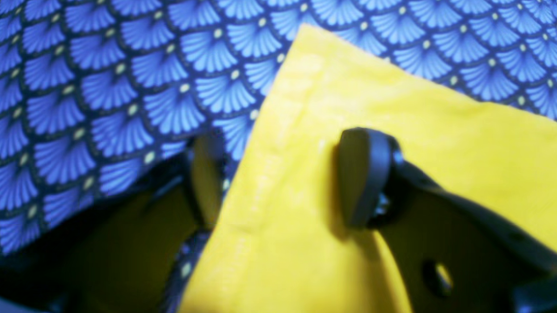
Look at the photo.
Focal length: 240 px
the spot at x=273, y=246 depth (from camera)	106 millimetres
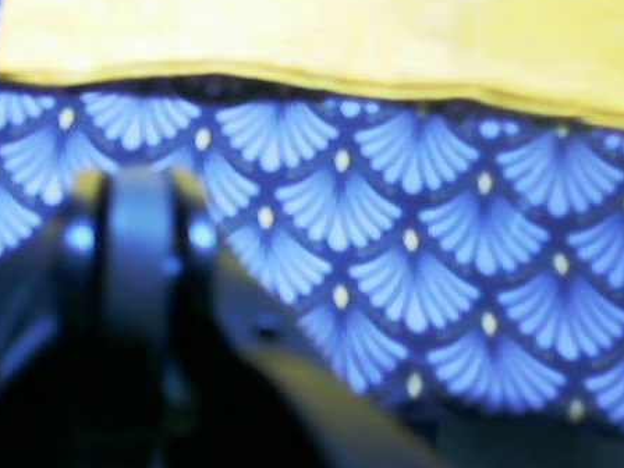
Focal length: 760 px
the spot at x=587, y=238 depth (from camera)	234 millimetres
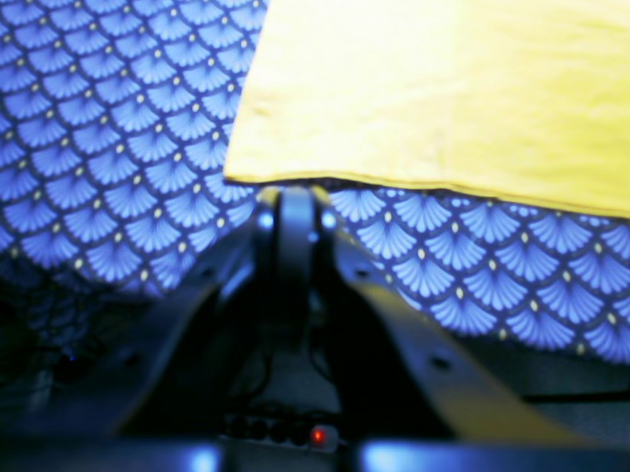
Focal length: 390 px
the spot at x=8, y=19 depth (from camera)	278 millimetres
